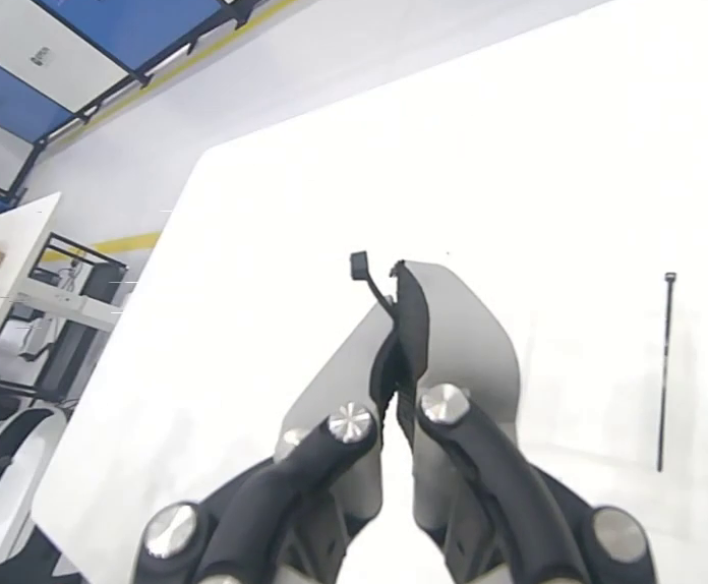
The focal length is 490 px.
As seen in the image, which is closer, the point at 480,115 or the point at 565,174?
the point at 565,174

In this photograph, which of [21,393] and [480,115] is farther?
[21,393]

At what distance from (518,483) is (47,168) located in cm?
530.1

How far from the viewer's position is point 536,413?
0.871 feet

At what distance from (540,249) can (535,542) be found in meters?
0.277

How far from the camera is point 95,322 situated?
166.4cm

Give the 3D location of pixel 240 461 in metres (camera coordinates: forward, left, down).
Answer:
(0.421, 0.094, 0.151)

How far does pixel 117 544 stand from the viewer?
1.603 feet

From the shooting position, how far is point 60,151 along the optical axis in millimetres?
4418

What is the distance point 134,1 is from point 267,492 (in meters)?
3.682

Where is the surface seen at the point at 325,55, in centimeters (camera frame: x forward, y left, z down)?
(209.5, 9.4, -106.0)

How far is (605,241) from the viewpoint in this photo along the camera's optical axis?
0.913ft

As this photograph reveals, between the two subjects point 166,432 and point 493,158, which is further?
point 166,432

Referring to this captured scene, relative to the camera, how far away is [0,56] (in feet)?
12.508

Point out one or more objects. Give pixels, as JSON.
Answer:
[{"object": "zip tie", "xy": [361, 263]}]

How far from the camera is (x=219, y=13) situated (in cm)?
292.4

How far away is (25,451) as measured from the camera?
1.749 metres

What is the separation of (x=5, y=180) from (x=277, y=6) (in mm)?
3495
